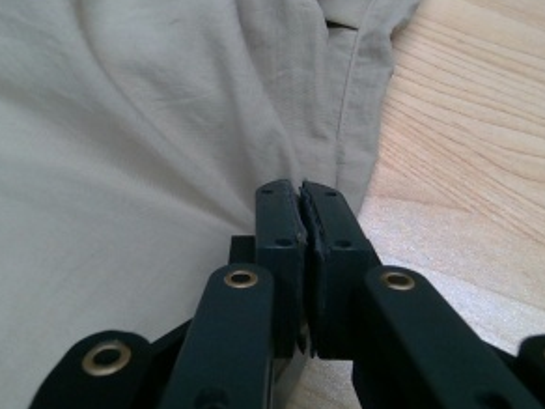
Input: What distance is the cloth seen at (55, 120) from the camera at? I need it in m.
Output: 0.112 meters
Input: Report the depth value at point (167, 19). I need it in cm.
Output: 13.8 centimeters
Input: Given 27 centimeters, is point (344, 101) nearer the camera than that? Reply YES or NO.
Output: YES
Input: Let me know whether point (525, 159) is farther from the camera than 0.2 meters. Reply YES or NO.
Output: NO
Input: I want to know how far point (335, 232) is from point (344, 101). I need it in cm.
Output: 6.1 centimeters
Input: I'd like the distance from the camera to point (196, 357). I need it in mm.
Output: 55 millimeters
